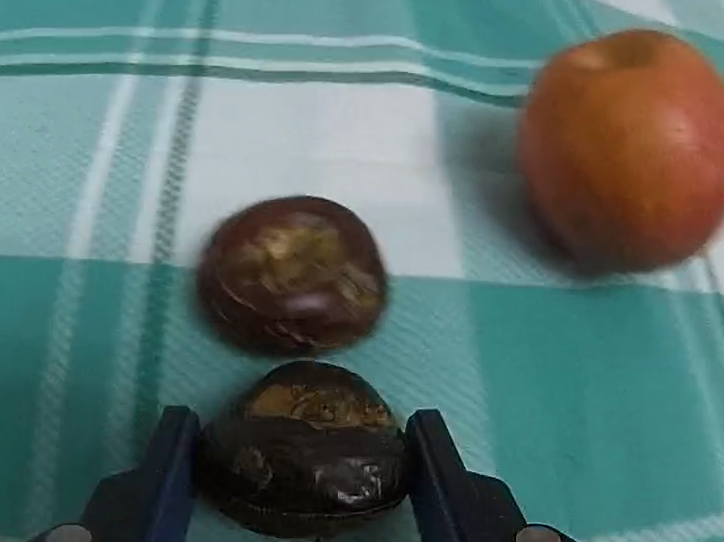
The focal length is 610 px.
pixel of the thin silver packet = Not found
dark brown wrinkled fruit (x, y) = (304, 464)
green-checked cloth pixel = (603, 405)
